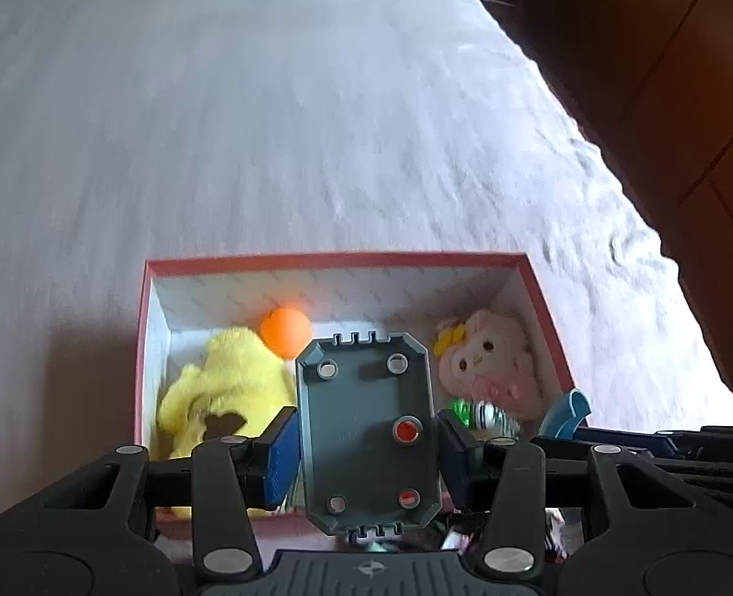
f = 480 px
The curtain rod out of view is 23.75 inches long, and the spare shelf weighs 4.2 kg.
<question>From this vantage point, how far off is the red box at 145,354 (cm)? Number only.</question>
<answer>27.0</answer>
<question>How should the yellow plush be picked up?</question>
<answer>Gently, by its soft body.</answer>
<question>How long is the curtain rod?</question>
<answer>The curtain rod is 23.75 inches long.</answer>
<question>Find the depth of the spot at 1,251. [cm] Number only.</question>
<answer>37.4</answer>
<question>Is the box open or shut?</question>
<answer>Open.</answer>
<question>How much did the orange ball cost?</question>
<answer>Can't tell from the photo.</answer>
